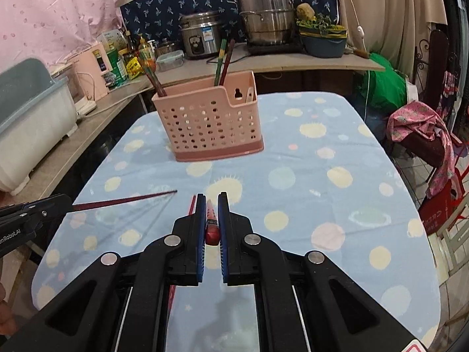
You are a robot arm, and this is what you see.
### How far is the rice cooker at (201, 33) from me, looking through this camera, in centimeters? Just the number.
93.4

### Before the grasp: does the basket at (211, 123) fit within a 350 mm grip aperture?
yep

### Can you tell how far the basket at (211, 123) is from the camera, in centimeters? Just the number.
36.3

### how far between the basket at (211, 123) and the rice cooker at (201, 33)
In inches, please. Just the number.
31.2

